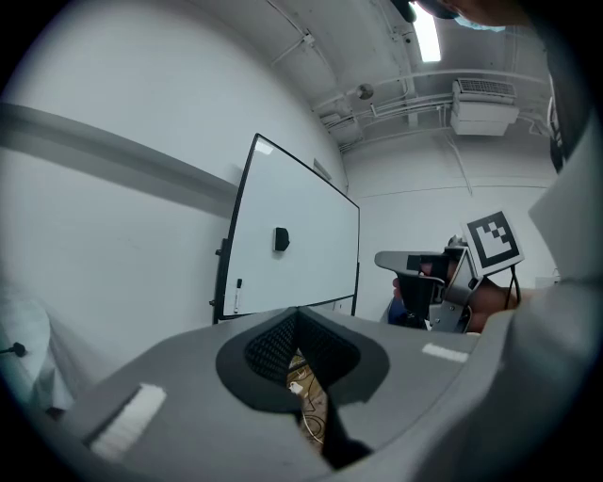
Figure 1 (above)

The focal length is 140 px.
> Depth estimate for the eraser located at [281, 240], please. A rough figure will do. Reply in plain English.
The depth is 2 feet.
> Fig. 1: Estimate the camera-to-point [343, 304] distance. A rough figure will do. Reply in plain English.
I'd say 6 feet.
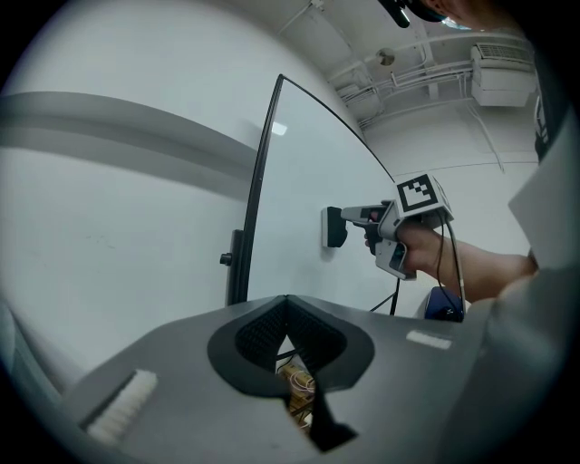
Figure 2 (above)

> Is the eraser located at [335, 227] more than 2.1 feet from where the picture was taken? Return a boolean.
False
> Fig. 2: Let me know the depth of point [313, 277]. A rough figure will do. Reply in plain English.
The camera is 1 foot from point [313, 277].
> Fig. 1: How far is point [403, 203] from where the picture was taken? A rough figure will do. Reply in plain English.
I'd say 5 feet.
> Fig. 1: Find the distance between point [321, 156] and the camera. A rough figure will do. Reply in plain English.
5 feet or so.
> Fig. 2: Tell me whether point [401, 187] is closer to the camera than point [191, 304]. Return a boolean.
True
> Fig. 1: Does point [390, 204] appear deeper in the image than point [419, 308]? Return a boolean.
True
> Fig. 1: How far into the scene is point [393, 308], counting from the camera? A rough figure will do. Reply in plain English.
Depth: 4 feet.
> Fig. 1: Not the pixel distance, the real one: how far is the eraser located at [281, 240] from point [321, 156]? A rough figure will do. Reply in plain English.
Around 5 feet.
